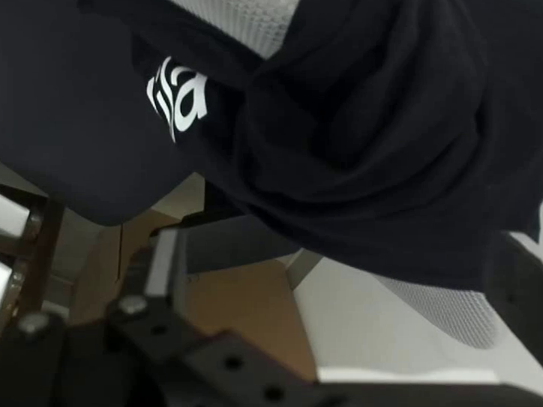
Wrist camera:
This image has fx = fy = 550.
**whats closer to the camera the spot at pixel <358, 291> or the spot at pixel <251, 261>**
Closer: the spot at pixel <251, 261>

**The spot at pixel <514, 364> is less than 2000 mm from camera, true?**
yes

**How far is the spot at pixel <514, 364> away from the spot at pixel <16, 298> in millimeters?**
My estimate is 818 mm.

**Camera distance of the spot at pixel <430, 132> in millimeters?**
Estimated at 238 mm.

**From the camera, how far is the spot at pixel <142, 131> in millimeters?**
Roughly 890 mm.

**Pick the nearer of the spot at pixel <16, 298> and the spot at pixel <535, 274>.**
the spot at pixel <535, 274>

